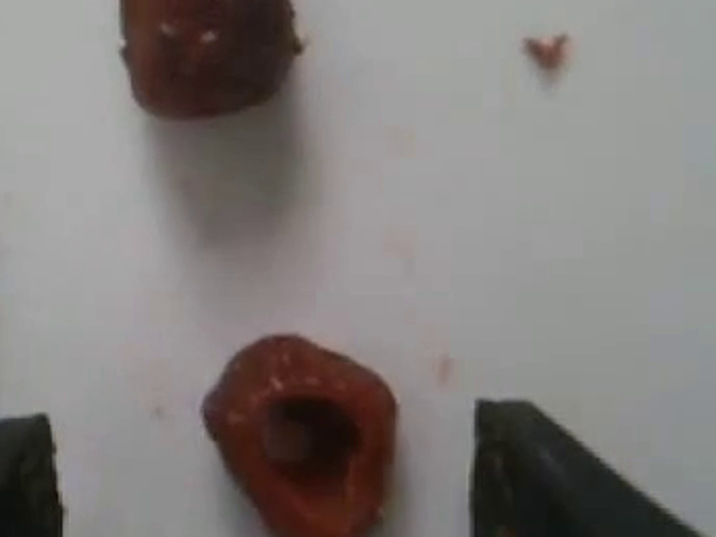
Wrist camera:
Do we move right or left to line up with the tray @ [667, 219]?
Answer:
Right
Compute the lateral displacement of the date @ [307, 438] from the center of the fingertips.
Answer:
Right: 6 millimetres
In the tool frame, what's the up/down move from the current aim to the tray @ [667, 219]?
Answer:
Up: 26 millimetres
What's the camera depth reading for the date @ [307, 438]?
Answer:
Roughly 130 millimetres
